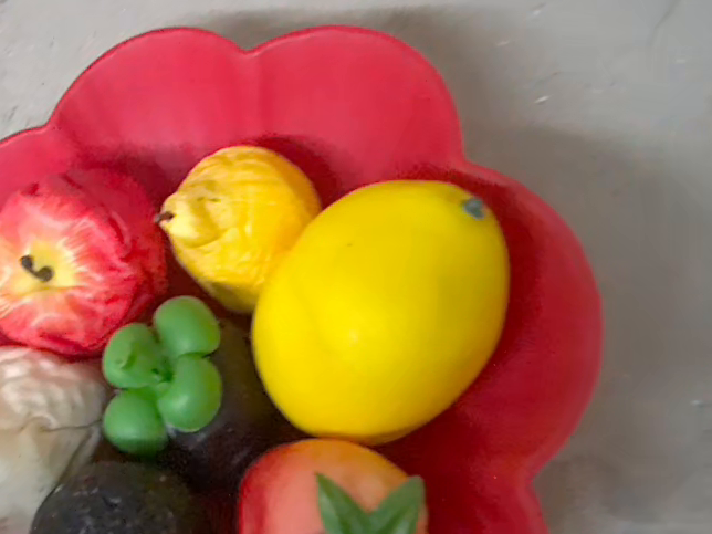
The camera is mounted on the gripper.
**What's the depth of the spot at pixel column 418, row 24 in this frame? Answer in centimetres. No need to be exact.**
32 cm, roughly.

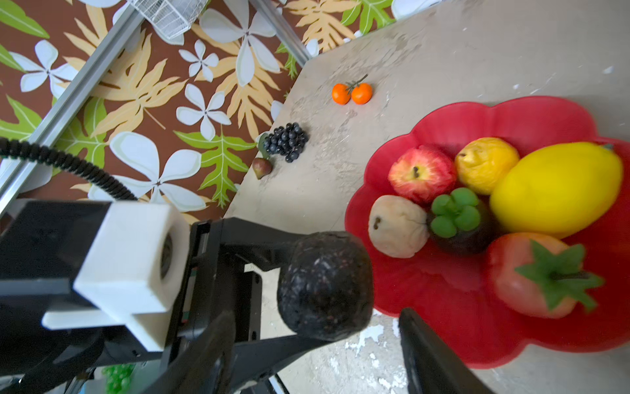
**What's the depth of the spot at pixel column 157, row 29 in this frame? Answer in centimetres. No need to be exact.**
54 cm, roughly.

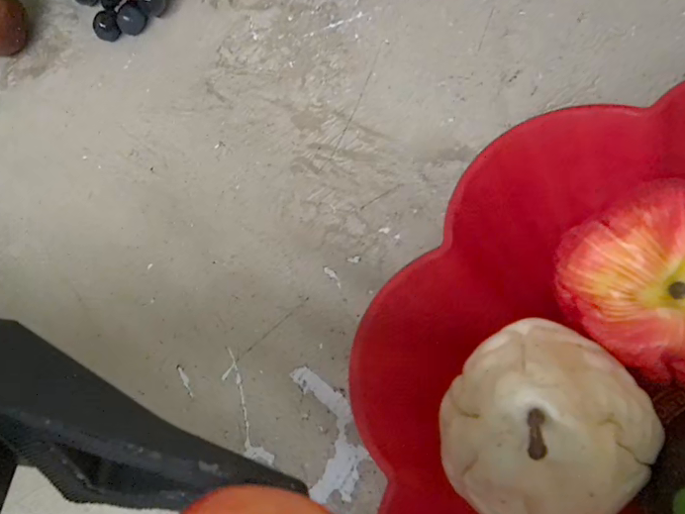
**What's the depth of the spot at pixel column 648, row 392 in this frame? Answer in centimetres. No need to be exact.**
24 cm, roughly.

